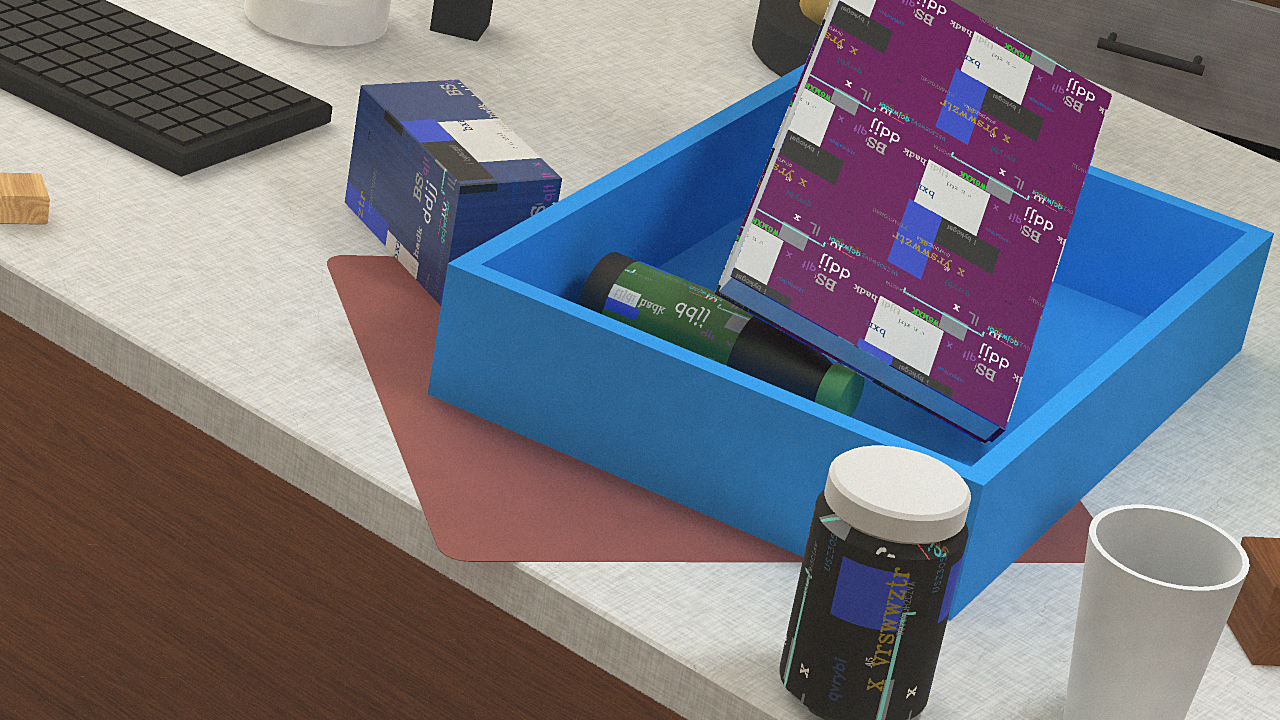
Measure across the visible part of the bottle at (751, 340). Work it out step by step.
Physical span ≈ 15.6 cm
Opposite edges: (590, 274), (863, 387)
Apparent span = √((863 - 590)² + (387 - 274)²) = 295 px
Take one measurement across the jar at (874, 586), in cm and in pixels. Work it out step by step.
Physical span ≈ 6.7 cm
Opposite edges: (801, 570), (951, 603)
Apparent span = √((951 - 801)² + (603 - 570)²) = 154 px
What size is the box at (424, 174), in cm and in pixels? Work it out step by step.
Physical span ≈ 9.5 cm
Opposite edges: (368, 227), (492, 113)
Apparent span = √((492 - 368)² + (227 - 113)²) = 168 px
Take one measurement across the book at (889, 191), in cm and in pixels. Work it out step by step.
Physical span ≈ 16.9 cm
Opposite edges: (773, 146), (1059, 258)
Apparent span = √((1059 - 773)² + (258 - 146)²) = 307 px
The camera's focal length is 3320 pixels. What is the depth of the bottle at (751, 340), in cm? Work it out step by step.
Depth = focal length × physical span / apparent span = 3320 × 15.6 / 295 = 175.6 cm
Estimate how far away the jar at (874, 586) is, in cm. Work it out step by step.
Depth = focal length × physical span / apparent span = 3320 × 6.7 / 154 = 144.4 cm
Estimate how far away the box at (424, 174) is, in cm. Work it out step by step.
Depth = focal length × physical span / apparent span = 3320 × 9.5 / 168 = 187.7 cm
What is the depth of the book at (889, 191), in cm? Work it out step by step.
Depth = focal length × physical span / apparent span = 3320 × 16.9 / 307 = 182.8 cm
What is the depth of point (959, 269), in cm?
173.4
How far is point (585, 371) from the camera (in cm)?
164.0
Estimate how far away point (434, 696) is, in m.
2.84
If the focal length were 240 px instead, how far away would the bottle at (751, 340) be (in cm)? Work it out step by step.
Depth = focal length × physical span / apparent span = 240 × 15.6 / 295 = 12.7 cm
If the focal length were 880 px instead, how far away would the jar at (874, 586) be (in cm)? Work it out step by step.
Depth = focal length × physical span / apparent span = 880 × 6.7 / 154 = 38.3 cm
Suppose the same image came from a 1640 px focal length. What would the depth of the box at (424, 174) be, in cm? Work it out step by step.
Depth = focal length × physical span / apparent span = 1640 × 9.5 / 168 = 92.7 cm
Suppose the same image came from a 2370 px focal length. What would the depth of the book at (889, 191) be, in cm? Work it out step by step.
Depth = focal length × physical span / apparent span = 2370 × 16.9 / 307 = 130.5 cm
